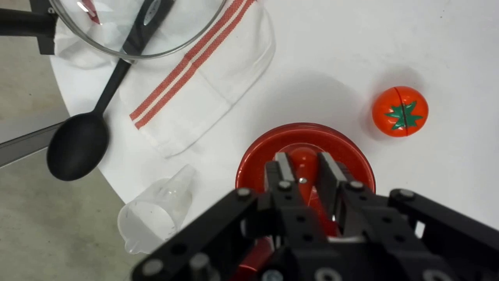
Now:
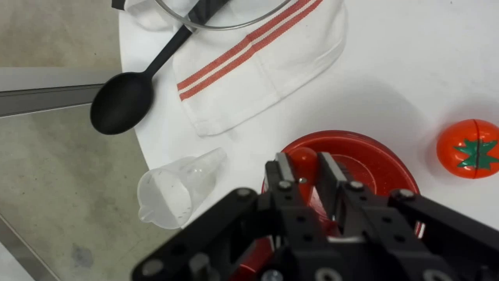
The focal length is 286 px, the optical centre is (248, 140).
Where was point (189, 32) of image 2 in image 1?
[128, 64]
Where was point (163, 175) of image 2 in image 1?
[139, 204]
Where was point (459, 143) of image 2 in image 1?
[388, 110]
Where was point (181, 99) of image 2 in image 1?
[138, 127]
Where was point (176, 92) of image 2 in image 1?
[131, 122]
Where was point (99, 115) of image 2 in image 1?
[57, 163]
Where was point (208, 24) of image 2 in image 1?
[145, 53]
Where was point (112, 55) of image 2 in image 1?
[49, 92]
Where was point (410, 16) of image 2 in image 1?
[323, 10]
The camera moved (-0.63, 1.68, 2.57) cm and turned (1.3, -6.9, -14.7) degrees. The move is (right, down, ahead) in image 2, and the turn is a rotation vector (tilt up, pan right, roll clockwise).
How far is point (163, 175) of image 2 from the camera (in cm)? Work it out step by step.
In image 1: (139, 204)
Lens distortion: small
With the camera's turn undone = (139, 204) rotated by (-1.3, 6.9, 14.7) degrees = (163, 184)
Disparity in y = 184 - 175 = 9 px, too small to triangulate
Depth by eye ≈ 38.4 cm
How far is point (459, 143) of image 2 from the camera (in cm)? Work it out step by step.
In image 1: (388, 110)
Lens distortion: small
With the camera's turn undone = (388, 110) rotated by (-1.3, 6.9, 14.7) degrees = (436, 158)
Disparity in x = 436 - 459 = -23 px
Pixels from centre = 436 - 248 = 188 px
Depth = (focal length · move right - pixels from centre · move ahead) / disparity = (286 · (-0.63) - 188 · 2.57) / (-23) = (-180.18 - 483.16) / (-23) = -663.34 / (-23) = 28.8 cm
